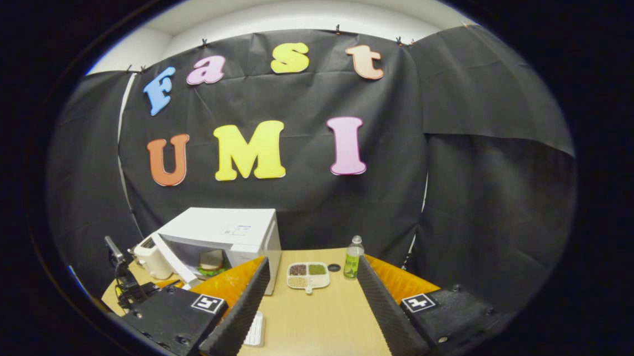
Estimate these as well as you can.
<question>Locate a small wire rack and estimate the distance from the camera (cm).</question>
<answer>no small wire rack in view</answer>
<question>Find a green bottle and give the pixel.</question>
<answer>(353, 258)</answer>
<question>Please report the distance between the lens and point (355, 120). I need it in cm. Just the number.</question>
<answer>82.3</answer>
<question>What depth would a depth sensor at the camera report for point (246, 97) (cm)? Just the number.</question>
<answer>76.6</answer>
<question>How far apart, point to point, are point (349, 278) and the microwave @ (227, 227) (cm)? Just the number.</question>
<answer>50.4</answer>
